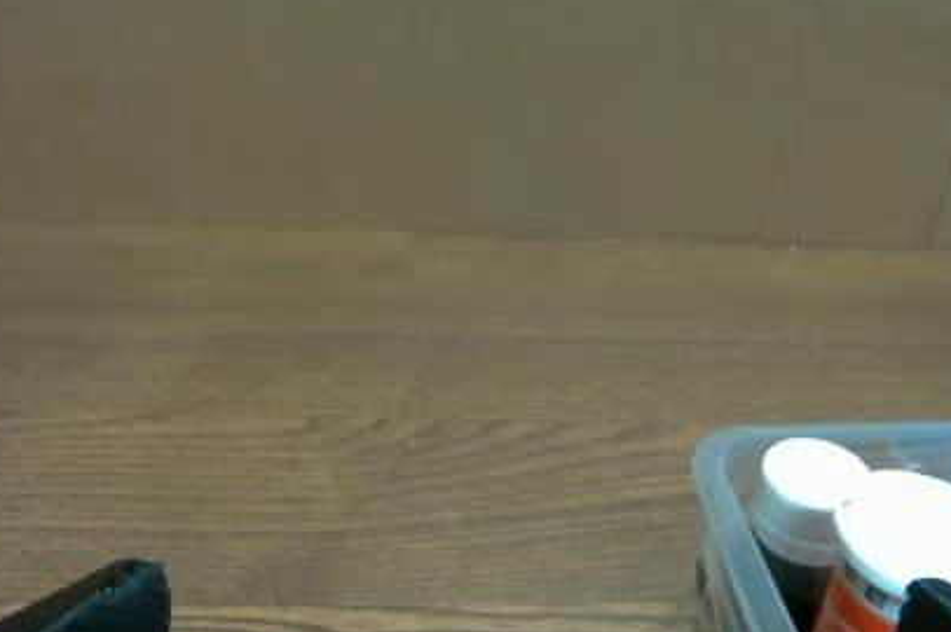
**The bottles at [921, 558] right of the gripper? (Y/N)**
Y

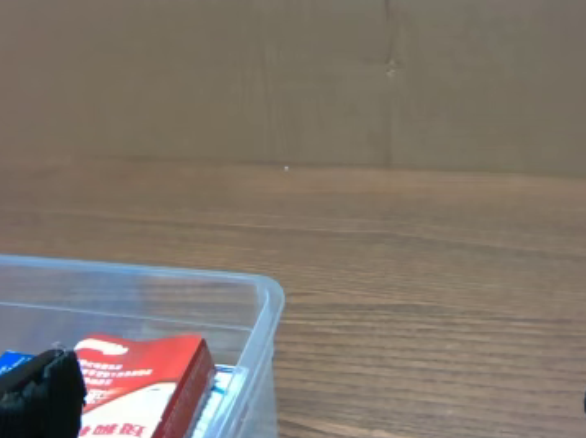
**The red box at [144, 383] right of the gripper? (Y/N)**
N

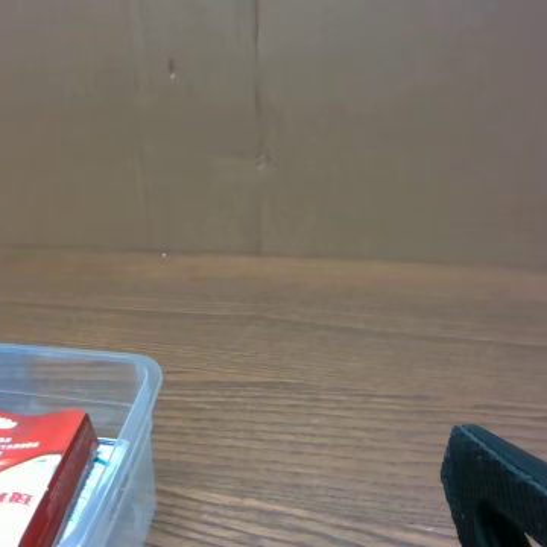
**The red box at [32, 455] right of the gripper? (Y/N)**
N

